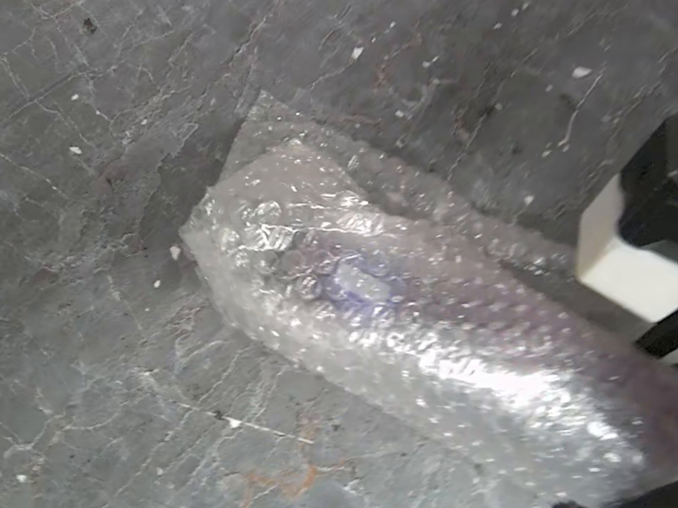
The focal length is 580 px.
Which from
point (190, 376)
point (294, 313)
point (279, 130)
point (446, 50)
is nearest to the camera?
point (294, 313)

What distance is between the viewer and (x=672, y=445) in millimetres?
237

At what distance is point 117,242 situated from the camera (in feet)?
0.863

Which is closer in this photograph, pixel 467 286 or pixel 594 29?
pixel 467 286

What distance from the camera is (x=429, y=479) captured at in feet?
0.895

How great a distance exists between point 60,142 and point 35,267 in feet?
0.192

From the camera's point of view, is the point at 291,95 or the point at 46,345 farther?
the point at 291,95

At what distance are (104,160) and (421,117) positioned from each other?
16.1cm

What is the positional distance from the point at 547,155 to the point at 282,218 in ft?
0.516

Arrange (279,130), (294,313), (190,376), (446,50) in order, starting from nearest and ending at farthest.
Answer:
(294,313) < (190,376) < (279,130) < (446,50)

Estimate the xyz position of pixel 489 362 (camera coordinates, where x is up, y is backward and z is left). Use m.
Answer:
(-0.038, -0.233, -0.055)

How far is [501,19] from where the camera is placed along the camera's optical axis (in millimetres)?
328

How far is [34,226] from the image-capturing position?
0.256m

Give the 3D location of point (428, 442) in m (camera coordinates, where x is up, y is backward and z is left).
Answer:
(-0.078, -0.276, -0.038)

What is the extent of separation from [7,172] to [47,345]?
0.080 meters

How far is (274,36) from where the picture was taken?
0.982 ft

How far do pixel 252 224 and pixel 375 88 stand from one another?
114 millimetres

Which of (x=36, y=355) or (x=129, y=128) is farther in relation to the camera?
(x=129, y=128)

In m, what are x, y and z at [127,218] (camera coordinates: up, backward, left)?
(0.016, -0.266, 0.101)

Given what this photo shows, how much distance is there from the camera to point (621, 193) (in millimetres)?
176

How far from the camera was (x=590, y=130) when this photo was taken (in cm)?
32.5

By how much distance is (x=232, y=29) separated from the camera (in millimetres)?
296

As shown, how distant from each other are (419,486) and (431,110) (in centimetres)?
17.0
